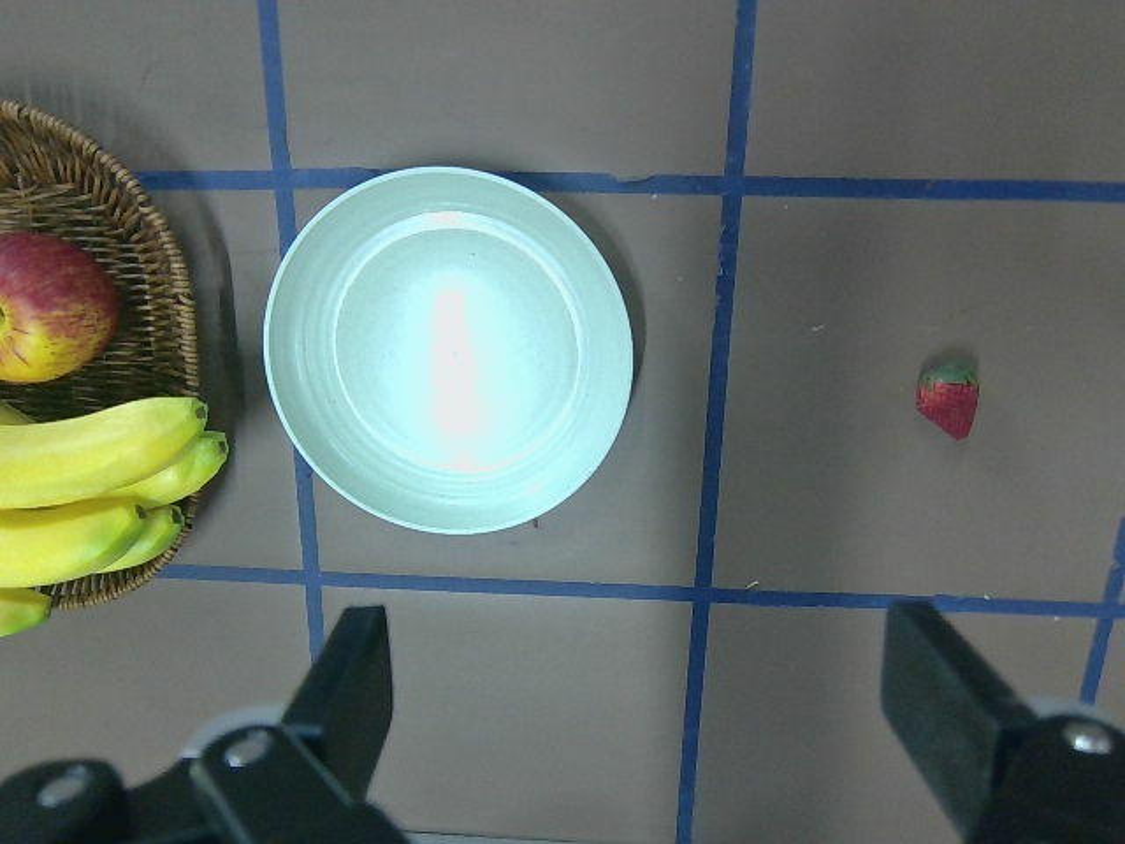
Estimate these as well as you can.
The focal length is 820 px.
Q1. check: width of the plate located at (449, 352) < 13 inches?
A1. Yes.

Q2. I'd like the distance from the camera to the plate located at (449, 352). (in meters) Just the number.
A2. 0.454

